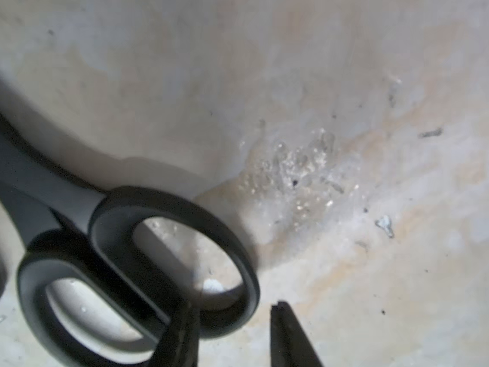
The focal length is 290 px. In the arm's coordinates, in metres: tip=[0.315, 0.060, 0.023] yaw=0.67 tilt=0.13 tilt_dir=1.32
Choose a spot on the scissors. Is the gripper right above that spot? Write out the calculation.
Scissors: pixel (75, 221)
Going straight down, the gripper lands at: (222, 288)
Error right in the image ~ -0.045 m
Error up in the image ~ 0.033 m
Image right, in the arm's axes = (cos(yaw), sin(yaw)) = (cos(0.67), sin(0.67)) = (0.784, 0.621)
Image up, in the arm's axes = (-sin(yaw), cos(yaw)) = (-0.621, 0.784)
Move = error right * image right + error up * image up = -0.045 * (0.784, 0.621) + 0.033 * (-0.621, 0.784) = (-0.056, -0.002) m
New position = tip + move = (0.315, 0.060) + (-0.056, -0.002) = (0.259, 0.058) m
Length of the move = sqrt((-0.056)**2 + (-0.002)**2) = 0.056 m
Lined up (within 0.02 m)? 0.056 >= 0.02, so no
